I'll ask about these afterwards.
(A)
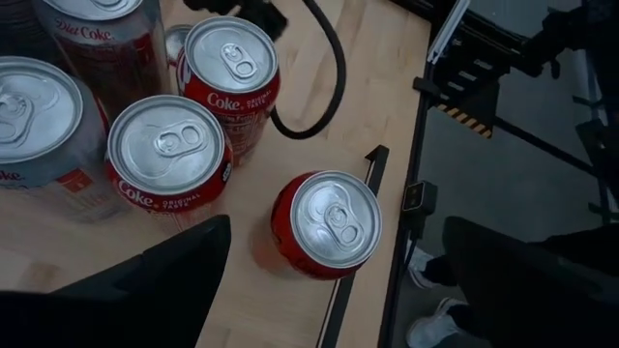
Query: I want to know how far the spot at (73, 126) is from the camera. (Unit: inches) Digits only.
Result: 6
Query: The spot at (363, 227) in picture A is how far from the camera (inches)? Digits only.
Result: 7
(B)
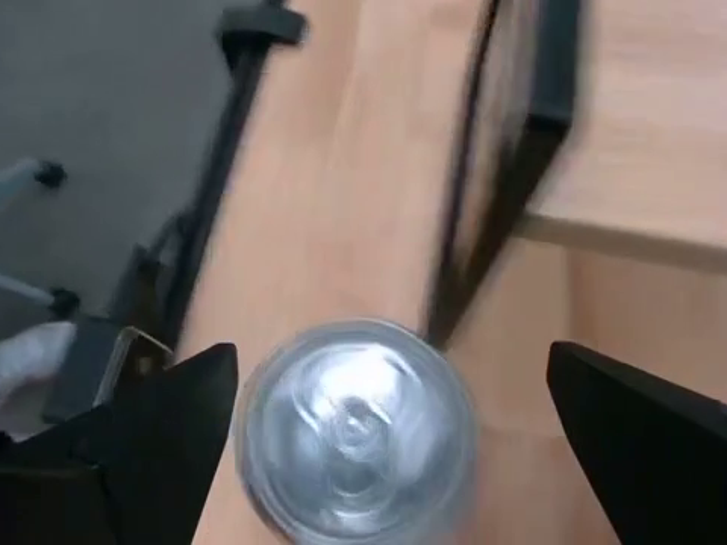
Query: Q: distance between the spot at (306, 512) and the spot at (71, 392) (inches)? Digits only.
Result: 5
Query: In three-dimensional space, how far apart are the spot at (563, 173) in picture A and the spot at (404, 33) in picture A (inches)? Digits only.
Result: 72
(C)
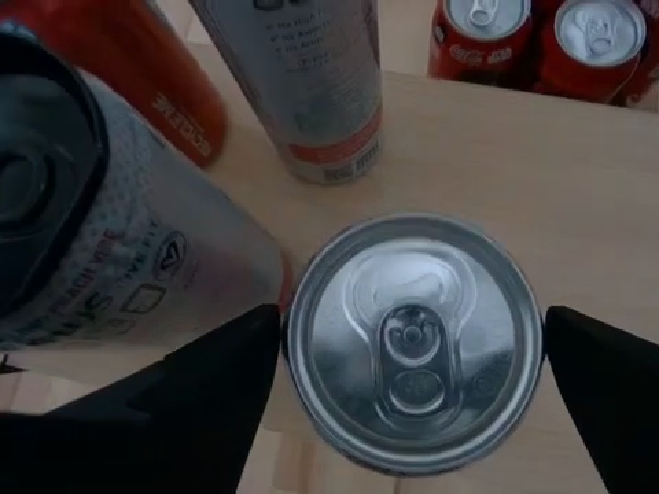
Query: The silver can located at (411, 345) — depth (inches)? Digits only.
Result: 4
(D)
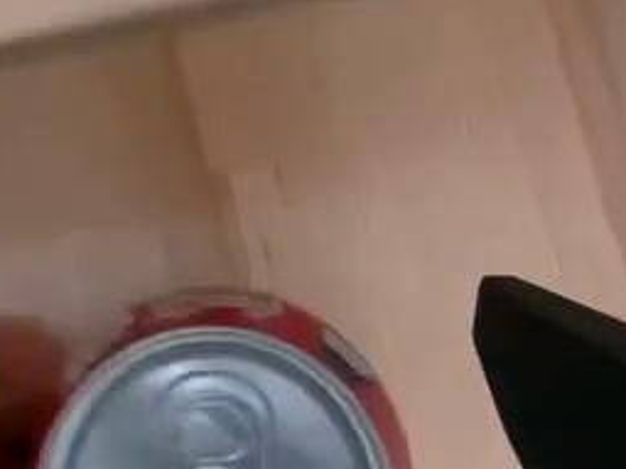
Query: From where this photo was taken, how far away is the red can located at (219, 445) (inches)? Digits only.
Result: 5
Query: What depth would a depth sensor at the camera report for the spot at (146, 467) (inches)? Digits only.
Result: 5
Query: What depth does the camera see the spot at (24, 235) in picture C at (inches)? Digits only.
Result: 3
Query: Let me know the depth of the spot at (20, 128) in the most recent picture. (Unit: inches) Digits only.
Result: 10
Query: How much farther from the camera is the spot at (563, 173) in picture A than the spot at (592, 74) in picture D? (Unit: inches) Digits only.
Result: 63
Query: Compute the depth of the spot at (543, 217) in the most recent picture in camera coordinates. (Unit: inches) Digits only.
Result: 10
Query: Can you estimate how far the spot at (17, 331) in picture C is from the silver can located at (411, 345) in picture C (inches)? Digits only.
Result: 3
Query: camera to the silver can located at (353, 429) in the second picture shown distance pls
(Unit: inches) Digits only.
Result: 5
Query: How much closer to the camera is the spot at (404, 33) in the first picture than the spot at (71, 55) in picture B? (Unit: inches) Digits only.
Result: 33
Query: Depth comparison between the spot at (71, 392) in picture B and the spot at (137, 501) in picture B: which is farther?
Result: spot at (71, 392) in picture B
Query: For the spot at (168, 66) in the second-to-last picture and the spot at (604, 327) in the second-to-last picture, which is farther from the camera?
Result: spot at (168, 66) in the second-to-last picture
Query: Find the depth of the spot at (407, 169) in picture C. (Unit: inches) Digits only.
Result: 9
